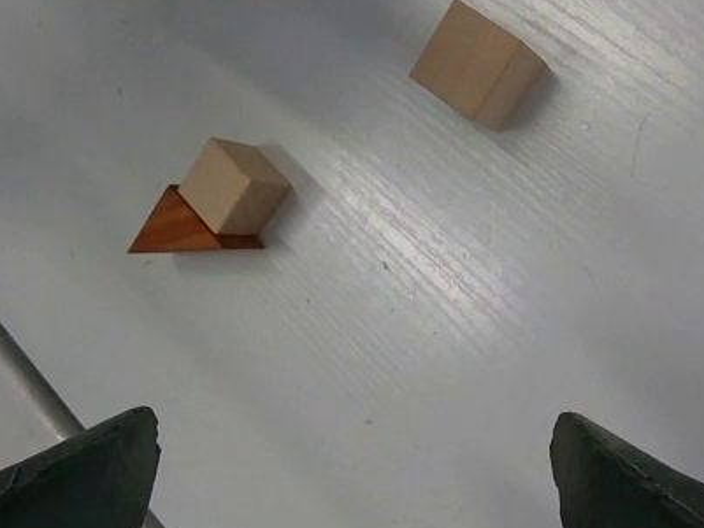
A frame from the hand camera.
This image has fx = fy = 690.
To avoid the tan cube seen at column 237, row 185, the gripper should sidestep right.
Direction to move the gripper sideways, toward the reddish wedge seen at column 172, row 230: left.
